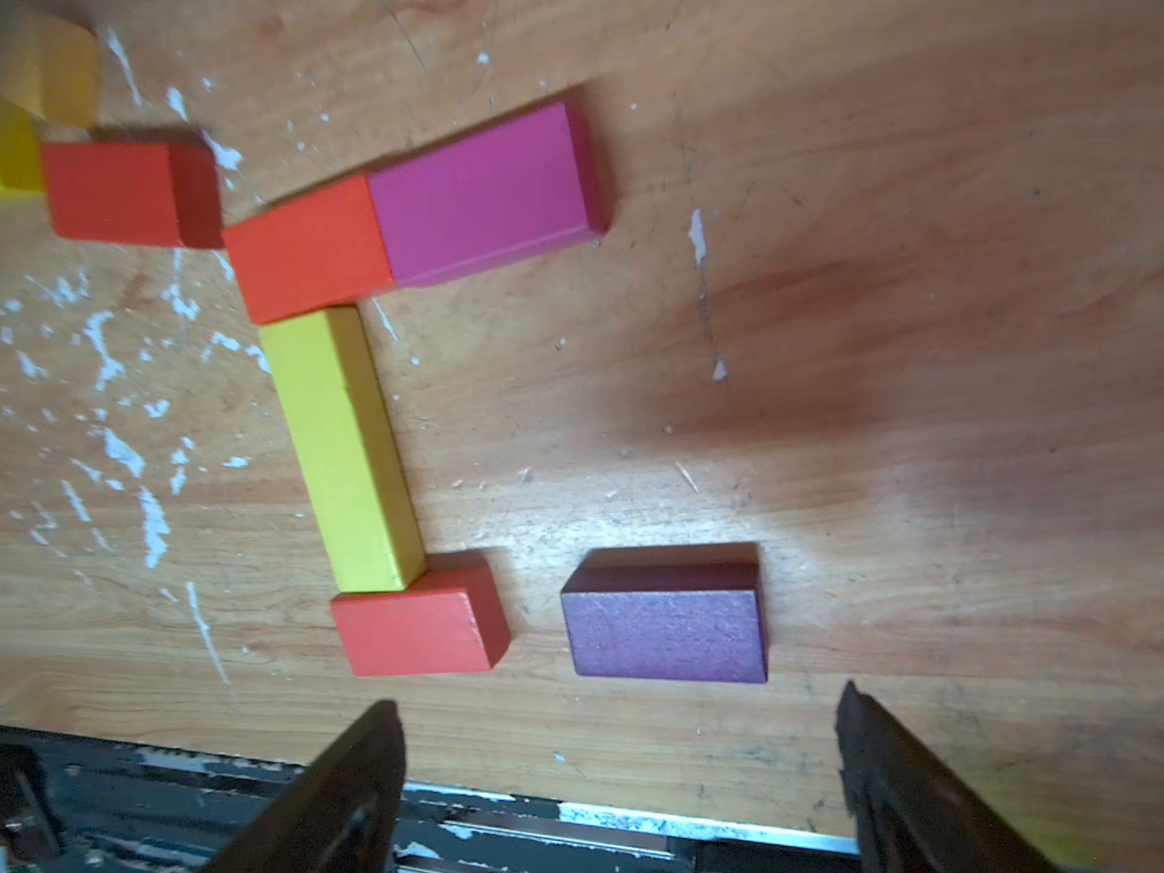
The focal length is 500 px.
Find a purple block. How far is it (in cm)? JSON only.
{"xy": [495, 201], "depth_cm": 12.9}
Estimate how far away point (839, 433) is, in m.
0.133
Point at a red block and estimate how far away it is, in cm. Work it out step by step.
Pixel: (125, 192)
Endpoints: (47, 193), (218, 196)
Span in pixels = √((218 − 47)² + (196 − 193)²) = 171 px
Actual span ≈ 5.9 cm
Distance from the camera = focal length × actual span / span in pixels = 500 × 5.9 / 171 = 17.3 cm
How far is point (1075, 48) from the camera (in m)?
0.102
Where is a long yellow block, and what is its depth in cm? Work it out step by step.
Pixel: (320, 357)
Endpoints: (301, 467), (393, 440)
Span in pixels = √((393 − 301)² + (467 − 440)²) = 96 px
Actual span ≈ 3.2 cm
Distance from the camera = focal length × actual span / span in pixels = 500 × 3.2 / 96 = 16.7 cm
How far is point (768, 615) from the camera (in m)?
0.152
